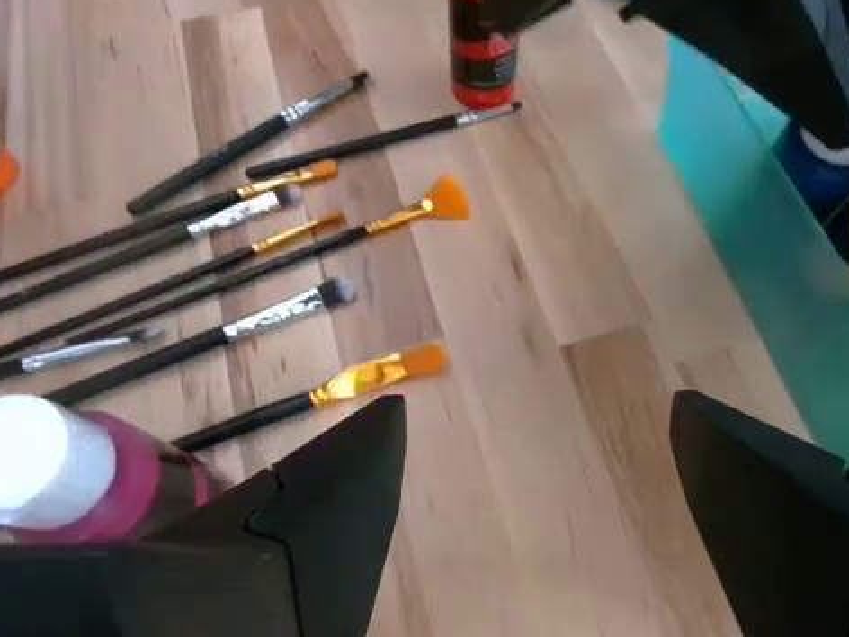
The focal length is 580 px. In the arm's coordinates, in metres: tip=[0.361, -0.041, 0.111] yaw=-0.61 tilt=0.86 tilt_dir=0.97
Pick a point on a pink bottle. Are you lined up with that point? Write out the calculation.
Pink bottle: pixel (47, 472)
Going straight down, the gripper lands at: (526, 521)
Gap right in the picture ~ -0.105 m
Gap up in the picture ~ -0.009 m (as if seen from straight overhead; perspective puts the point's pixel above the landing spot)
Picture right, in the arm's axes = (cos(yaw), sin(yaw)) = (cos(-0.61), sin(-0.61)) = (0.820, -0.573)
Picture up, in the arm's axes = (-sin(yaw), cos(yaw)) = (0.573, 0.820)
Move = gap right * picture right + gap up * picture up = -0.105 * (0.820, -0.573) + (-0.009) * (0.573, 0.820) = (-0.091, 0.053) m
New position = tip + move = (0.361, -0.041) + (-0.091, 0.053) = (0.270, 0.012) m
Length of the move = sqrt((-0.091)**2 + 0.053**2) = 0.105 m
Lined up (within 0.02 m)? 0.105 >= 0.02, so no
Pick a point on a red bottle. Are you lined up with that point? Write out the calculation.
Red bottle: pixel (484, 51)
Going straight down, the gripper lands at: (526, 521)
Gap right in the picture ~ -0.017 m
Gap up in the picture ~ 0.198 m
Picture right, in the arm's axes = (cos(yaw), sin(yaw)) = (cos(-0.61), sin(-0.61)) = (0.820, -0.573)
Picture up, in the arm's axes = (-sin(yaw), cos(yaw)) = (0.573, 0.820)
Move = gap right * picture right + gap up * picture up = -0.017 * (0.820, -0.573) + 0.198 * (0.573, 0.820) = (0.100, 0.172) m
New position = tip + move = (0.361, -0.041) + (0.100, 0.172) = (0.461, 0.131) m
Length of the move = sqrt(0.100**2 + 0.172**2) = 0.199 m
Lined up (within 0.02 m)? 0.199 >= 0.02, so no
